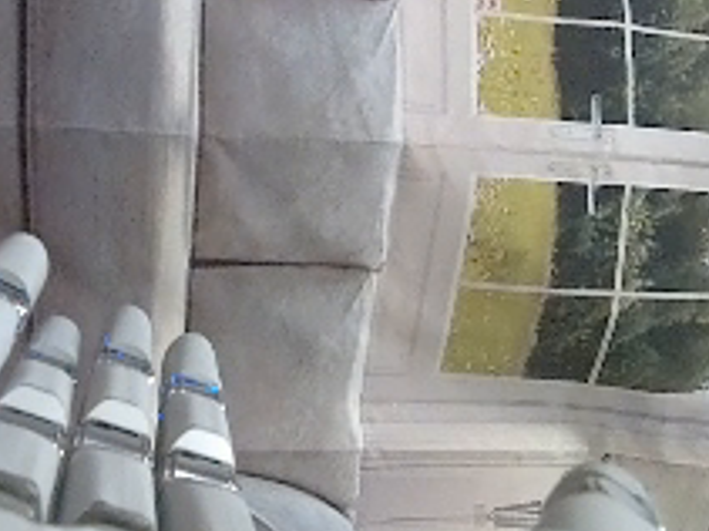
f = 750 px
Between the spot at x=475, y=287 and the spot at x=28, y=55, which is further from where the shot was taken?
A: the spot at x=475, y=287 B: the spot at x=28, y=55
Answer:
A
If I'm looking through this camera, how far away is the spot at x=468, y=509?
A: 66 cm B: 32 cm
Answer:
A
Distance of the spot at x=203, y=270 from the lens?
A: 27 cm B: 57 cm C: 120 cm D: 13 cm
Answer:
B
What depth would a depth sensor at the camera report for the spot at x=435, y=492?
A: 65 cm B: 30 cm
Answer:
A
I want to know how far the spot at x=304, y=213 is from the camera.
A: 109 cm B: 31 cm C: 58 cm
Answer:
C
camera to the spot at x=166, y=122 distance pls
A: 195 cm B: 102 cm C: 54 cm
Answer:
C
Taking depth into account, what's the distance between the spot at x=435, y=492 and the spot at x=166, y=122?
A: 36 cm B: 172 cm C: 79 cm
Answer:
A
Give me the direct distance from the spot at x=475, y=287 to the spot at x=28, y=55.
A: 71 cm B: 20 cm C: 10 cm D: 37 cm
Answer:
D
